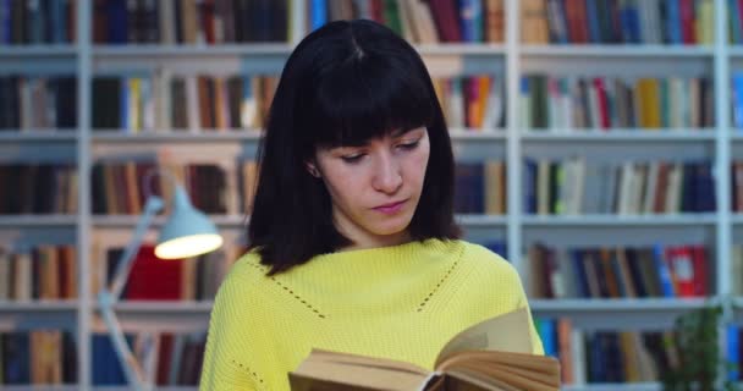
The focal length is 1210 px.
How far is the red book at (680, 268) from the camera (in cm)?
490.2
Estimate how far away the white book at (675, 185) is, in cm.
487.1
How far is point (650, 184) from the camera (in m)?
4.875
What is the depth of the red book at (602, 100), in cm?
487.1
